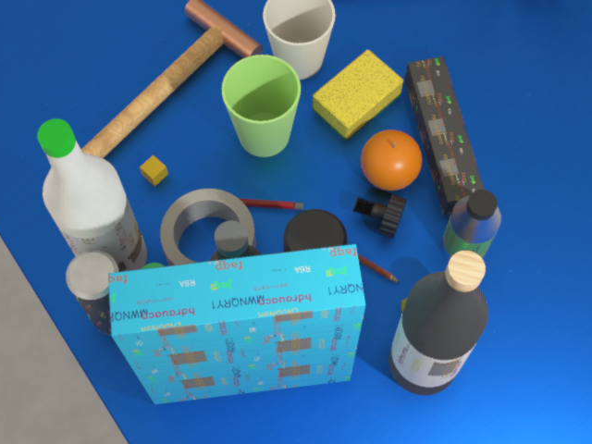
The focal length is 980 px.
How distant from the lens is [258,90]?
3.787 feet

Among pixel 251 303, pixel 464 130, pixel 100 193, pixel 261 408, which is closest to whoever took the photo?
pixel 251 303

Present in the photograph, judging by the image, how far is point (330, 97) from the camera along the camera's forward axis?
116.4cm

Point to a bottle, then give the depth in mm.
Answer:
[89, 200], 923 mm

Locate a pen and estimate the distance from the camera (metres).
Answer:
(272, 203), 1.142 metres

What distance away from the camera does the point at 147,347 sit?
2.809 feet

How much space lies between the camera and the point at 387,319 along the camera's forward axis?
1097 mm

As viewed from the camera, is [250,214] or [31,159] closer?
[250,214]

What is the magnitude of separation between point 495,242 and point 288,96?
0.293 metres

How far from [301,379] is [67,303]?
28.2cm

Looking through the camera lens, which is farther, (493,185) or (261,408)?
(493,185)

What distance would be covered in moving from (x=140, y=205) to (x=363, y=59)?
321mm

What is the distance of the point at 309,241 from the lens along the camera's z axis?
1002mm

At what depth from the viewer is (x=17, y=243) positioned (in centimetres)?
113.3

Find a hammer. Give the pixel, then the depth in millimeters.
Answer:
(176, 73), 1192 millimeters

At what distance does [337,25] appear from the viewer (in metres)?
1.247

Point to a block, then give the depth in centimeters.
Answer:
(154, 170), 114.4 centimeters

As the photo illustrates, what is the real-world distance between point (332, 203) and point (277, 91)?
0.146 meters

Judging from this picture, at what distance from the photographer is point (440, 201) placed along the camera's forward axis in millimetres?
1143

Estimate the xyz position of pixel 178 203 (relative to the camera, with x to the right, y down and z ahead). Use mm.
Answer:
(-132, -20, 1099)

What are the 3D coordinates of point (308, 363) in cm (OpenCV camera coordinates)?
(1.2, 14.1, 97.7)
